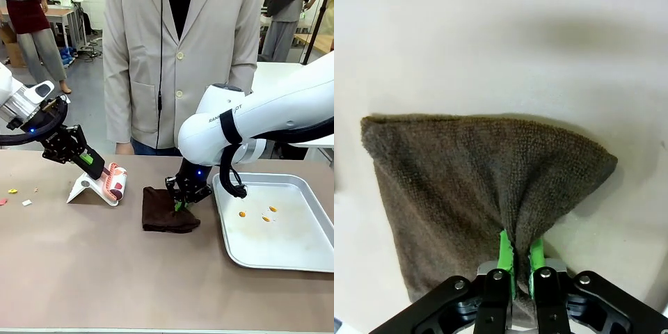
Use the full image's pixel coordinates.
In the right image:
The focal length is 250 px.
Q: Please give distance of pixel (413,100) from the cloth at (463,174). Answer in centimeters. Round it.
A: ~6 cm.
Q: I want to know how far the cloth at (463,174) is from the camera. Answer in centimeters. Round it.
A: ~14 cm.
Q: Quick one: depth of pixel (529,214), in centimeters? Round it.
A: ~13 cm.
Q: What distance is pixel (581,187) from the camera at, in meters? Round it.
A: ~0.12 m.
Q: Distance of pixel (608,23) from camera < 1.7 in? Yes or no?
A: No.
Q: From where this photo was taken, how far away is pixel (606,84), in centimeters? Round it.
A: ~11 cm.
